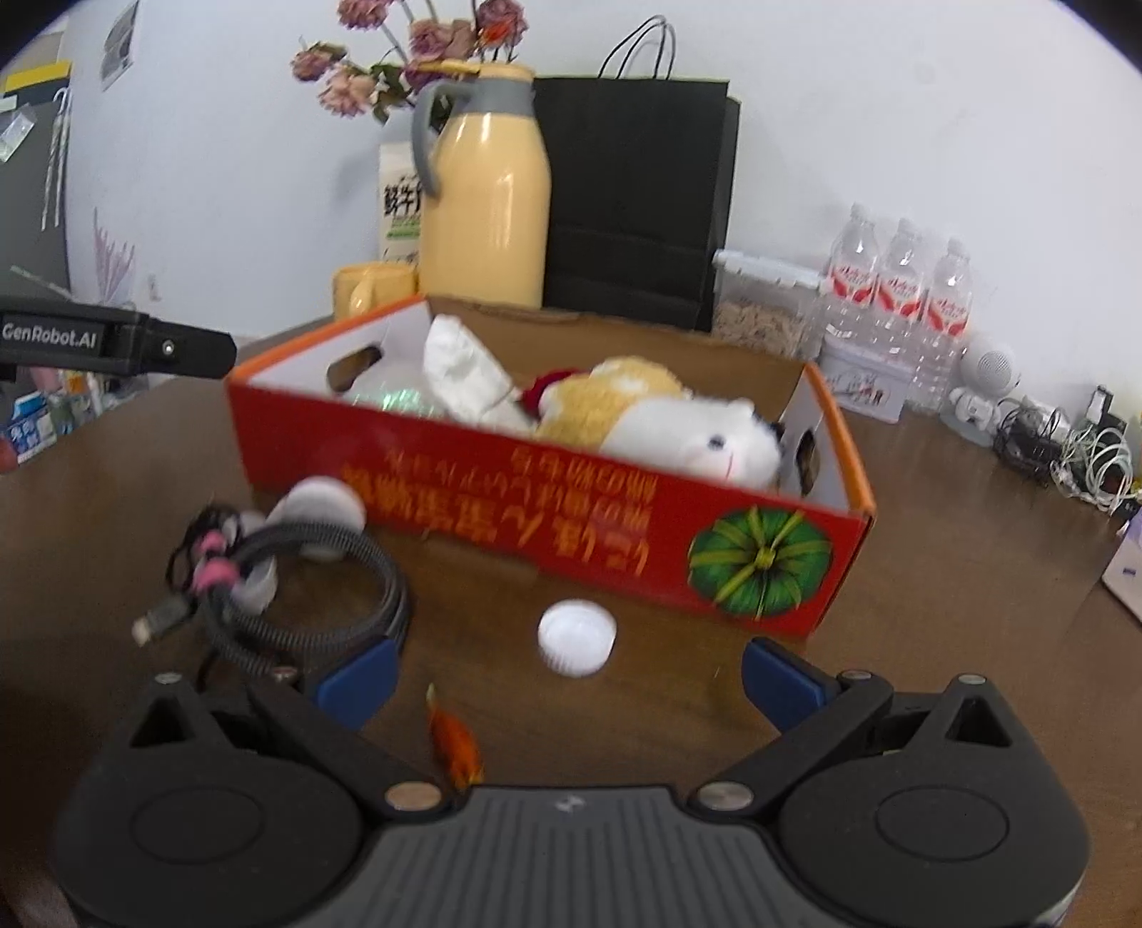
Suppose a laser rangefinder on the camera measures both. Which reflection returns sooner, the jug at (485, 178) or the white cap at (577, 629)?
the white cap
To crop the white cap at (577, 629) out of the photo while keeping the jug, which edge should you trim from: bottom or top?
bottom
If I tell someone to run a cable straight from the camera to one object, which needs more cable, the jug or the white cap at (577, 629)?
the jug
